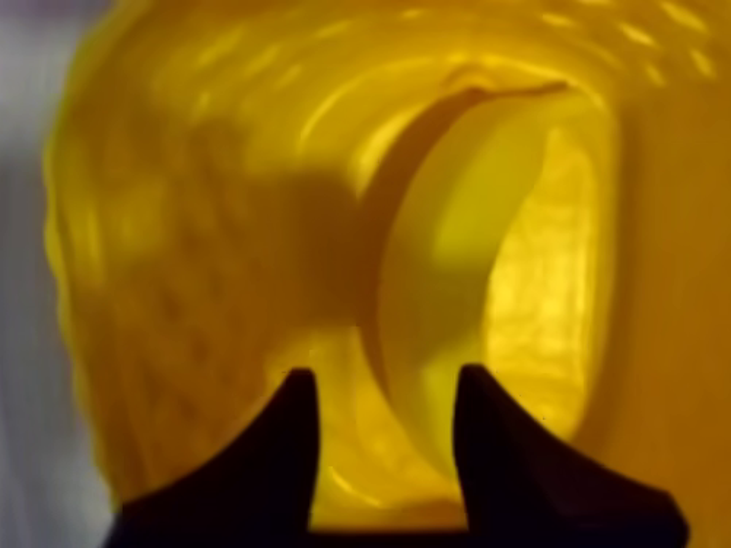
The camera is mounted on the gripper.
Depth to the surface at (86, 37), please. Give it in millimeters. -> Around 193 mm.
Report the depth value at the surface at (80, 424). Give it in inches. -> Around 8.9 in.
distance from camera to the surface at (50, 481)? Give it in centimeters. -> Around 23.3 cm.
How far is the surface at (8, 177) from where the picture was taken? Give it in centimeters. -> Around 20.4 cm.
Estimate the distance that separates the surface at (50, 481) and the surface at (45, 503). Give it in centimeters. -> Around 1.6 cm.
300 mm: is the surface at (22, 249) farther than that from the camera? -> No.
